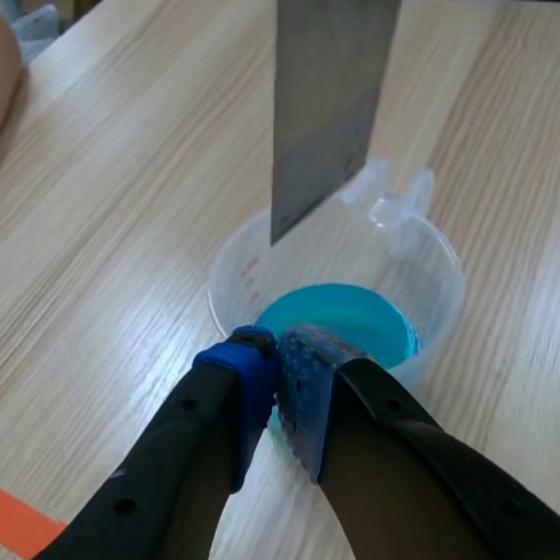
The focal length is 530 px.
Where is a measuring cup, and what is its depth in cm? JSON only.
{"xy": [371, 240], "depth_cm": 23.3}
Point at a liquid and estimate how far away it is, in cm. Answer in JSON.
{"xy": [354, 314], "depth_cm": 26.0}
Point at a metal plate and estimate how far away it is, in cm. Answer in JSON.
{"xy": [332, 43], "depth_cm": 11.2}
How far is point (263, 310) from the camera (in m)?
0.255
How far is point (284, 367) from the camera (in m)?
0.122
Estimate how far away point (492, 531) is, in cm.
6.2
